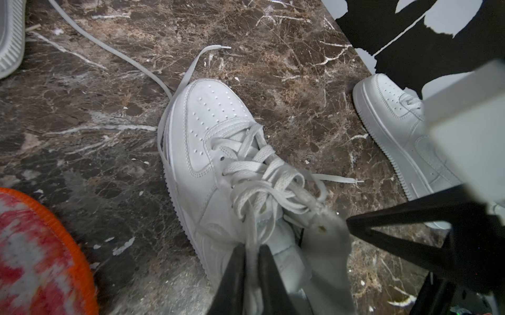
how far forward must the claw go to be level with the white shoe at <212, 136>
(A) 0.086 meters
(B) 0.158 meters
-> A
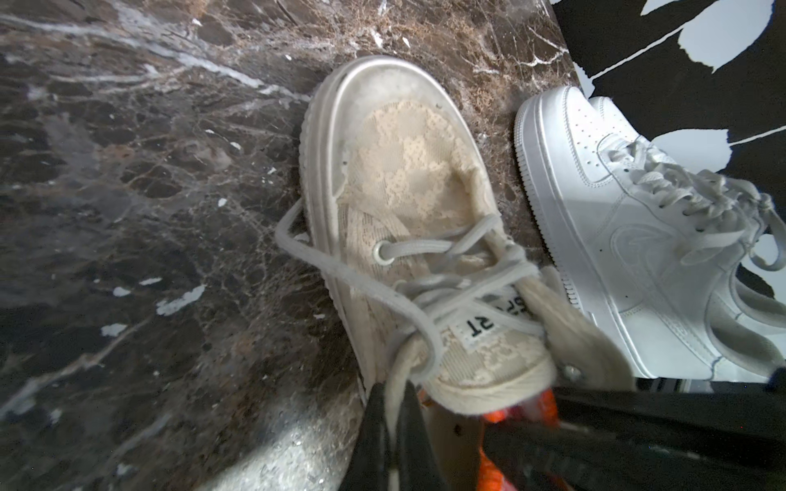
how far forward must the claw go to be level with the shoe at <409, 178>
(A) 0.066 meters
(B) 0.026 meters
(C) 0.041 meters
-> A
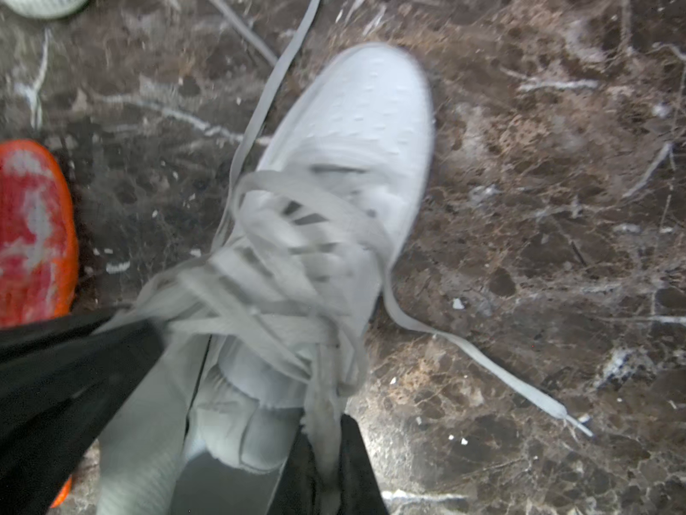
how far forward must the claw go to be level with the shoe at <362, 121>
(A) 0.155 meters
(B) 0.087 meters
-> B
